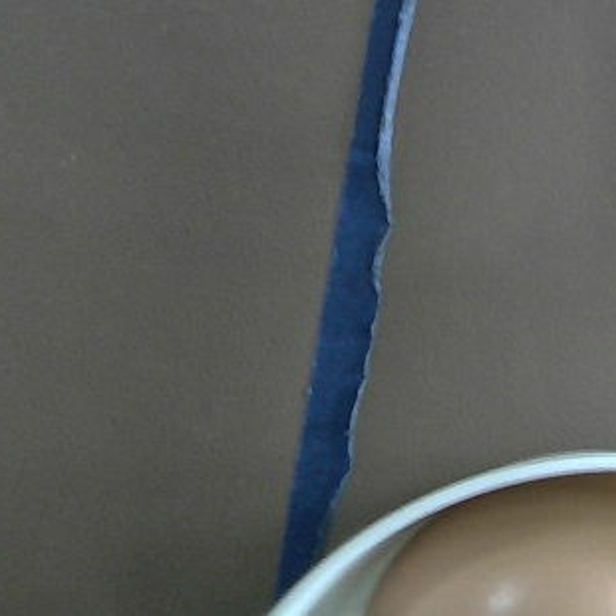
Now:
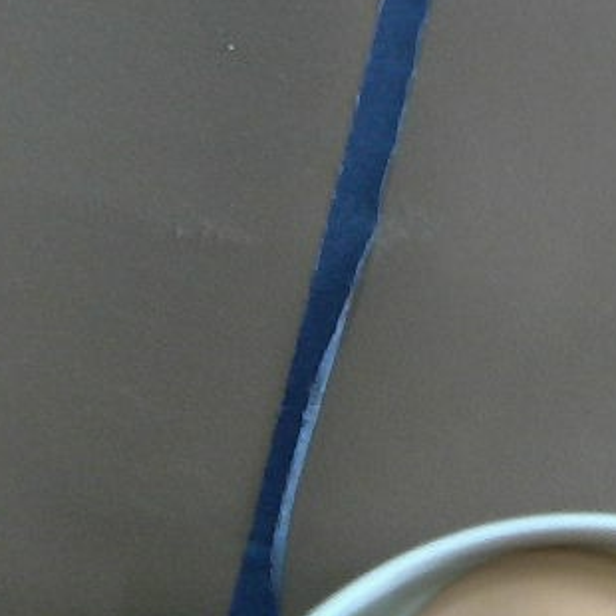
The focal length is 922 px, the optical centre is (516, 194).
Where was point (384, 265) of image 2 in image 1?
out of view
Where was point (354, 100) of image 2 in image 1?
out of view
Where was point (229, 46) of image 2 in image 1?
out of view
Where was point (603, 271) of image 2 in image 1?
out of view
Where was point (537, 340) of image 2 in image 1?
out of view
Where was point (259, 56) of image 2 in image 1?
out of view
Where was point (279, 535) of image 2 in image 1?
[377, 152]
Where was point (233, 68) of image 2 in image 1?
out of view
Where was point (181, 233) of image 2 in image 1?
out of view
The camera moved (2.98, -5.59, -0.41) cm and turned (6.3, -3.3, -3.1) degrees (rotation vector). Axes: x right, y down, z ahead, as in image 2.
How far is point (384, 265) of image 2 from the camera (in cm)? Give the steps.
Match in image 1: out of view, so can't triangulate
Depth by eye ≈ 18.3 cm
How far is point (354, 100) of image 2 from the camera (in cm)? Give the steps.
Match in image 1: out of view, so can't triangulate
Depth by eye ≈ 18.7 cm
